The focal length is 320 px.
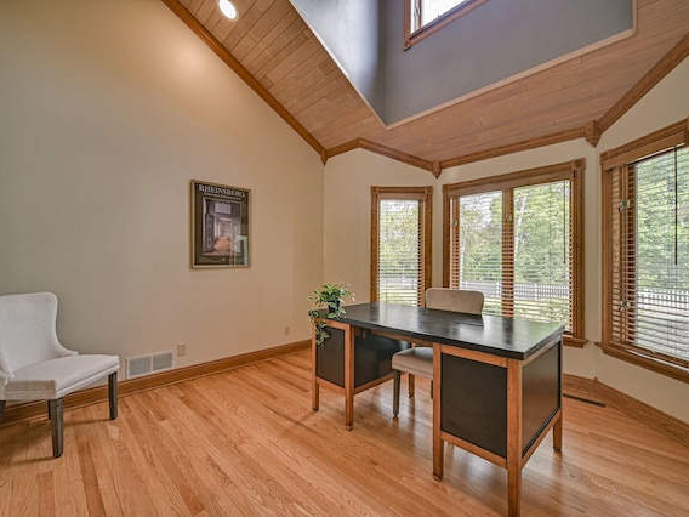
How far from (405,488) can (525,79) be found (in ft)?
9.57

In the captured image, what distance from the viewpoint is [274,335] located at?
3876 mm

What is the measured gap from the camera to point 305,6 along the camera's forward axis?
108 inches

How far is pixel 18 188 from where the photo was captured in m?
2.38

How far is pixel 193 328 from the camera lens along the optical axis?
10.6 ft

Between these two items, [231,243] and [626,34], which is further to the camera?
[231,243]

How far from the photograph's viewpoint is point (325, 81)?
3284 mm

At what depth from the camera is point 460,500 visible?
161 centimetres

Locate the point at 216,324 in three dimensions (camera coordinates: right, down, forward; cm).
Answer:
(-134, 69, 339)

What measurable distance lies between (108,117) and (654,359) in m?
4.69

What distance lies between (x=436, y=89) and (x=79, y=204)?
322 centimetres

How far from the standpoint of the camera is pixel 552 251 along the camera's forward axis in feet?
10.6

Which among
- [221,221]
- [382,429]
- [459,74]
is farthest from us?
[221,221]

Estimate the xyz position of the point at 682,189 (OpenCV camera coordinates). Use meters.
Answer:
(2.30, -0.47, 2.20)

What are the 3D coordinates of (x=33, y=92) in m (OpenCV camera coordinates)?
(-2.34, -1.24, 2.45)

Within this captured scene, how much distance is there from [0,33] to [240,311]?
284 cm

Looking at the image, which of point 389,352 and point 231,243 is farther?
point 231,243

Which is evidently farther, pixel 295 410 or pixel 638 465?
pixel 295 410

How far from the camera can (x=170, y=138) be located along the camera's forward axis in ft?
10.1

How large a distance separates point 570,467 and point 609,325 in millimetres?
1488

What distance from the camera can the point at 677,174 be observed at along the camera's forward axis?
7.31 ft

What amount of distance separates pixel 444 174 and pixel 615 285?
6.90ft

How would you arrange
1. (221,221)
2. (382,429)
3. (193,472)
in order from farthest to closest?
(221,221) → (382,429) → (193,472)
